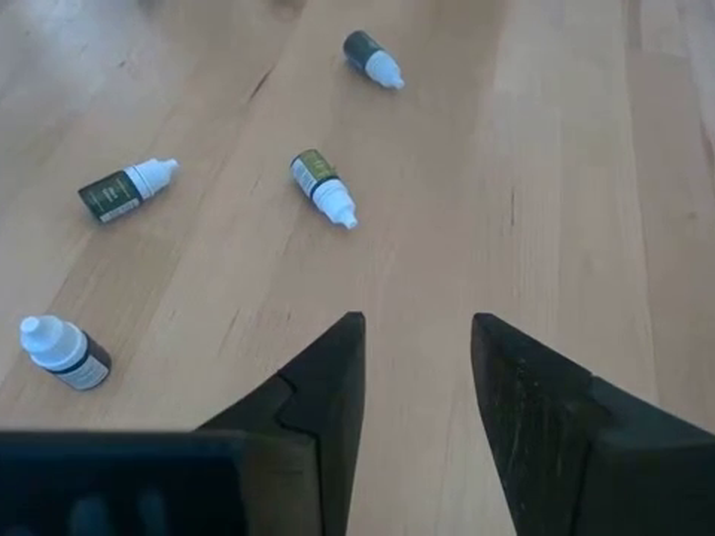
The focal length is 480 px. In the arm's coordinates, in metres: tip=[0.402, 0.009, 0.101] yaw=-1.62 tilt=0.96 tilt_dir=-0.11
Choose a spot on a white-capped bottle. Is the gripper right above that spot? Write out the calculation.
White-capped bottle: at (312, 171)
Going straight down, the gripper lands at: (374, 458)
Gap right in the picture ≈ -0.034 m
Gap up in the picture ≈ 0.133 m
Picture right, in the arm's axes = (cos(yaw), sin(yaw)) = (cos(-1.62), sin(-1.62)) = (-0.049, -0.999)
Picture up, in the arm's axes = (-sin(yaw), cos(yaw)) = (0.999, -0.049)
Move = gap right · picture right + gap up · picture up = -0.034 · (-0.049, -0.999) + 0.133 · (0.999, -0.049) = (0.135, 0.027) m
Goal = tip + move = (0.402, 0.009) + (0.135, 0.027) = (0.537, 0.036) m
Length of the move = √(0.135² + 0.027²) = 0.138 m
Lined up (within 0.02 m)? 0.138 ≥ 0.02, so no
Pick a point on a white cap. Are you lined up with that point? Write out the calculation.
White cap: at (382, 67)
Going straight down, the gripper lands at: (374, 458)
Gap right in the picture ≈ 0.003 m
Gap up in the picture ≈ 0.221 m
Picture right, in the arm's axes = (cos(yaw), sin(yaw)) = (cos(-1.62), sin(-1.62)) = (-0.049, -0.999)
Picture up, in the arm's axes = (-sin(yaw), cos(yaw)) = (0.999, -0.049)
Move = gap right · picture right + gap up · picture up = 0.003 · (-0.049, -0.999) + 0.221 · (0.999, -0.049) = (0.221, -0.014) m
Goal = tip + move = (0.402, 0.009) + (0.221, -0.014) = (0.623, -0.005) m
Length of the move = √(0.221² + (-0.014)²) = 0.221 m
Lined up (within 0.02 m)? 0.221 ≥ 0.02, so no
